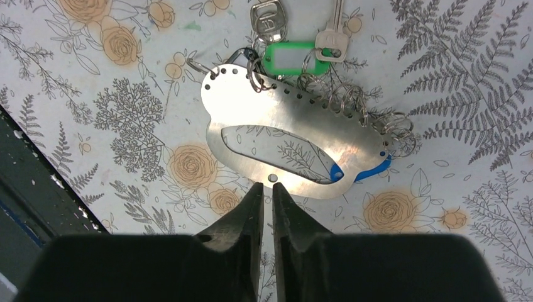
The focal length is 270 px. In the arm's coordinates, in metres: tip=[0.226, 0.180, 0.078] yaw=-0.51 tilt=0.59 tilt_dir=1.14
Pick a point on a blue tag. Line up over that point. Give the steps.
Blue tag: at (369, 173)
Where the gripper would land: (273, 150)
Gap right in the image ≈ 0.079 m
Gap up in the image ≈ -0.019 m
Image right, in the arm's axes = (cos(yaw), sin(yaw)) = (cos(-0.51), sin(-0.51)) = (0.873, -0.488)
Image up, in the arm's axes = (-sin(yaw), cos(yaw)) = (0.488, 0.873)
Move = gap right × image right + gap up × image up = 0.079 × (0.873, -0.488) + (-0.019) × (0.488, 0.873) = (0.060, -0.055) m
Goal = tip + move = (0.226, 0.180) + (0.060, -0.055) = (0.286, 0.125) m
Distance to move = √(0.060² + (-0.055)²) = 0.081 m
Lined up to begin with (within 0.02 m)? 0.081 ≥ 0.02, so no
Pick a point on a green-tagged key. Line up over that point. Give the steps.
Green-tagged key: at (285, 53)
Where the gripper would land: (273, 150)
Gap right in the image ≈ 0.009 m
Gap up in the image ≈ 0.074 m
Image right, in the arm's axes = (cos(yaw), sin(yaw)) = (cos(-0.51), sin(-0.51)) = (0.873, -0.488)
Image up, in the arm's axes = (-sin(yaw), cos(yaw)) = (0.488, 0.873)
Move = gap right × image right + gap up × image up = 0.009 × (0.873, -0.488) + 0.074 × (0.488, 0.873) = (0.044, 0.060) m
Goal = tip + move = (0.226, 0.180) + (0.044, 0.060) = (0.270, 0.240) m
Distance to move = √(0.044² + 0.060²) = 0.074 m
Lined up to begin with (within 0.02 m)? 0.074 ≥ 0.02, so no
